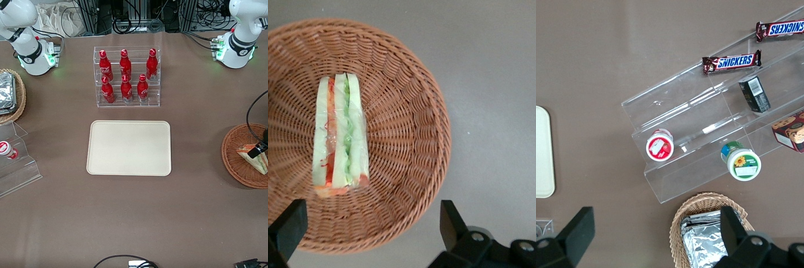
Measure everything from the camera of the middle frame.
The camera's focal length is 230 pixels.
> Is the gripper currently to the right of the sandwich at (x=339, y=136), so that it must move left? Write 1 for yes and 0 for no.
1
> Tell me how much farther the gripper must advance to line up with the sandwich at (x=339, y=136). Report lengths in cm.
About 7.2 centimeters
